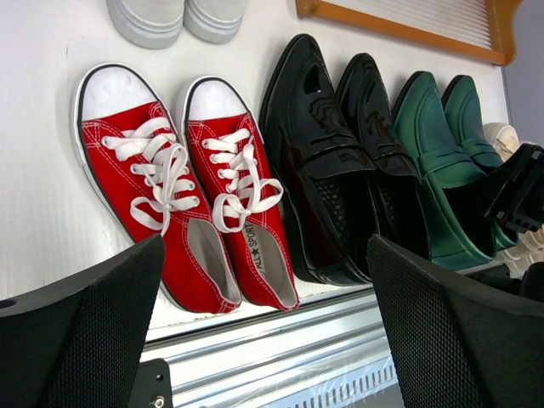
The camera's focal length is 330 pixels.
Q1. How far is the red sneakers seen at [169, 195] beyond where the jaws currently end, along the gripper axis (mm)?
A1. around 103 mm

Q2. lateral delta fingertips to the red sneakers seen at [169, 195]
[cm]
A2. left 8.2 cm

